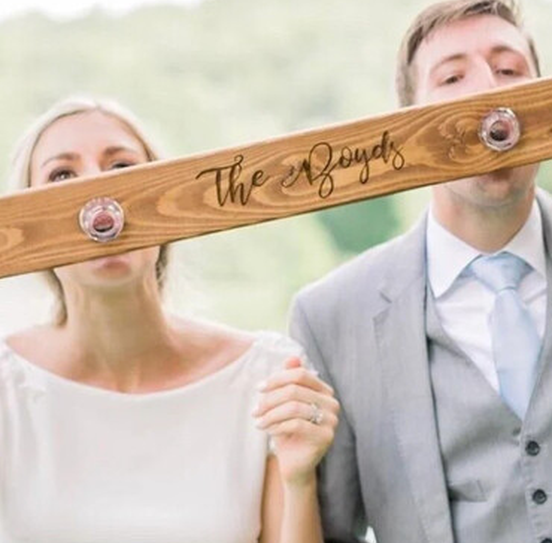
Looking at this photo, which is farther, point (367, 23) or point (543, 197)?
point (367, 23)

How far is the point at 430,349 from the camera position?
7.79 ft

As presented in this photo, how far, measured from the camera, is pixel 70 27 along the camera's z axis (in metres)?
9.55

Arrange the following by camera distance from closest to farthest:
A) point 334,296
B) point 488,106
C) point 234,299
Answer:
point 488,106, point 334,296, point 234,299

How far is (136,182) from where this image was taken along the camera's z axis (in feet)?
6.93

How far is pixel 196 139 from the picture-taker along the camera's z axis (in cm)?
952

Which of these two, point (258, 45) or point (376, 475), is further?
point (258, 45)

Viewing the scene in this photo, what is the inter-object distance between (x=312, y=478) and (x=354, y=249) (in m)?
7.10

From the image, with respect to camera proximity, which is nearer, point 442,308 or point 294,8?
point 442,308

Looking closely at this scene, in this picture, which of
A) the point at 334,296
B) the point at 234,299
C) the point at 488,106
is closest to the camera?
the point at 488,106

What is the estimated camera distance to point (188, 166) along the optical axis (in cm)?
211

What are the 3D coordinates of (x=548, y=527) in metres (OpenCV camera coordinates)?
(0.46, 0.43, 2.22)

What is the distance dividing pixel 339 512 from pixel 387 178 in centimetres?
70

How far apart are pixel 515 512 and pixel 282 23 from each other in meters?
7.71

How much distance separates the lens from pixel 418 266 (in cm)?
245

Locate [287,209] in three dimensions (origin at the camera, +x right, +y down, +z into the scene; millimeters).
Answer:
(18, -99, 2106)

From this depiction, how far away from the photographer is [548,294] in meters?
2.35

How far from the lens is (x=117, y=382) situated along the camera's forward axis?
8.48 feet

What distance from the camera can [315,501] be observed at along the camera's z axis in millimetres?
2270

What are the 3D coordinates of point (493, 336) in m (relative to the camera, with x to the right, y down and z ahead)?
(0.39, 0.12, 2.33)

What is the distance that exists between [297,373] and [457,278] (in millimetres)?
429

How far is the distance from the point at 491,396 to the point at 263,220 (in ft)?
1.72

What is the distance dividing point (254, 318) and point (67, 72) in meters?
2.31
